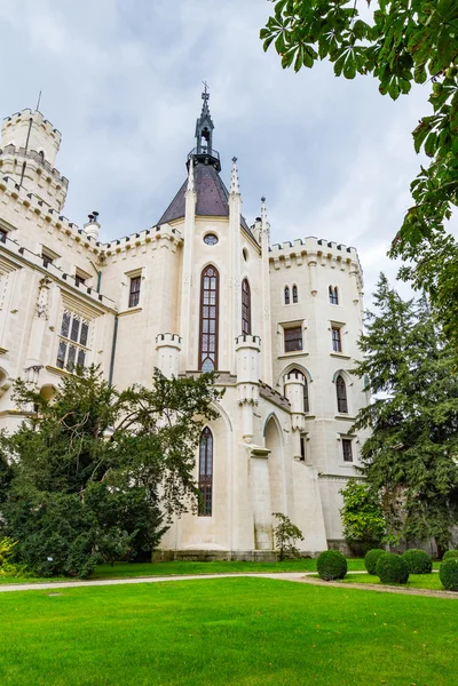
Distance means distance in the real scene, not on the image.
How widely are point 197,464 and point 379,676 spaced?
2001 centimetres

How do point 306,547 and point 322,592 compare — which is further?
point 306,547

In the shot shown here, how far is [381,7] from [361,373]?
90.2ft

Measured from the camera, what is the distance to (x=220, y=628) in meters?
6.96

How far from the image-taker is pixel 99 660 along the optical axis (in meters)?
5.24

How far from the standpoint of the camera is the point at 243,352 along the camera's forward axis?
26.2m

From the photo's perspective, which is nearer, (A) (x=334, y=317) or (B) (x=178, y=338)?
(B) (x=178, y=338)

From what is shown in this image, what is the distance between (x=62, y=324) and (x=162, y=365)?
22.7 ft

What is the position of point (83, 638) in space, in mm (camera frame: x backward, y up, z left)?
(-6172, -3713, 1831)

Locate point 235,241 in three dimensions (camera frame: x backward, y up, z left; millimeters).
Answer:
(-30859, 6356, -395)

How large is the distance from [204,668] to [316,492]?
24.5 m

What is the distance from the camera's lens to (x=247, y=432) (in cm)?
2436

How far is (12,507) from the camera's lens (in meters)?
15.5

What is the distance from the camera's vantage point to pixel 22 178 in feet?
113

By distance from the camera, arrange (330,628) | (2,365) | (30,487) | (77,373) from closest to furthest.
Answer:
(330,628), (30,487), (77,373), (2,365)

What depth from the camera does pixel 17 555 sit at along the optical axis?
15.1 m

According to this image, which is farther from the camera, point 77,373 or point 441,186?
point 77,373

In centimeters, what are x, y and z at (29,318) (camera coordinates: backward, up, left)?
(-2562, 128, 1041)

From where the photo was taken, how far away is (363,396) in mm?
35000

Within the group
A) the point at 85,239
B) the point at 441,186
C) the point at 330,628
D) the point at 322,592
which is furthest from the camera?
the point at 85,239

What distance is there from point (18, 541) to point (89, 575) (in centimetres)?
247

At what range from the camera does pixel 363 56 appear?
3.96 metres

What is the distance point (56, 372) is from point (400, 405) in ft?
61.5
